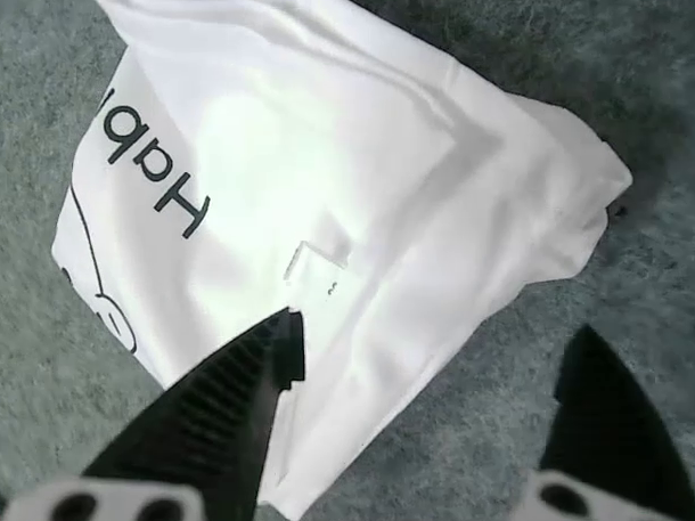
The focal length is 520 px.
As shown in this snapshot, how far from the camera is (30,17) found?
0.766ft

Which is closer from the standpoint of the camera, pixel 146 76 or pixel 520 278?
pixel 520 278

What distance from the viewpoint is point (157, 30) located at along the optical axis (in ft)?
0.62

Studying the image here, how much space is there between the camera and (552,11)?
14.7 cm

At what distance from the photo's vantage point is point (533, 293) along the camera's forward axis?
0.17m

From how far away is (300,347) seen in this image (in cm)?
12.6

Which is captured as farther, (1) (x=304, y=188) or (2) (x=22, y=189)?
(2) (x=22, y=189)

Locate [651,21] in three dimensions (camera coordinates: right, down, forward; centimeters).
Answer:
(8.0, -6.3, 13.8)

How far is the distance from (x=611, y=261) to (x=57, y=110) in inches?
9.38

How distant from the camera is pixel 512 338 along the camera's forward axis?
0.561 feet

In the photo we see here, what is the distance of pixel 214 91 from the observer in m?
0.19

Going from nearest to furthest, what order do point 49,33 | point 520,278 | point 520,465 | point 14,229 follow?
point 520,278 → point 520,465 → point 49,33 → point 14,229

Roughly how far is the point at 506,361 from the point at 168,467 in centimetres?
12.2

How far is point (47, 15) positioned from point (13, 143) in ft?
0.22

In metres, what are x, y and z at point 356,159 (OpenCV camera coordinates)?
(0.003, -0.032, 0.162)

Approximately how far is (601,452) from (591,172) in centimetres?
7.9

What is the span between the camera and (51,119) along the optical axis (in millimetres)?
241

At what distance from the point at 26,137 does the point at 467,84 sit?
8.52 inches

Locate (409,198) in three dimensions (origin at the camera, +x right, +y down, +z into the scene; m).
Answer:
(0.019, -0.019, 0.156)

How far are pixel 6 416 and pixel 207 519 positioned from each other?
30.6cm

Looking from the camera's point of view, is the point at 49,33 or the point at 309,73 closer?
the point at 309,73

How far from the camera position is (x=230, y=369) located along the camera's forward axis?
108mm

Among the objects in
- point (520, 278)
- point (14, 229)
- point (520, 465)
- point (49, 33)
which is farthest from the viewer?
point (14, 229)
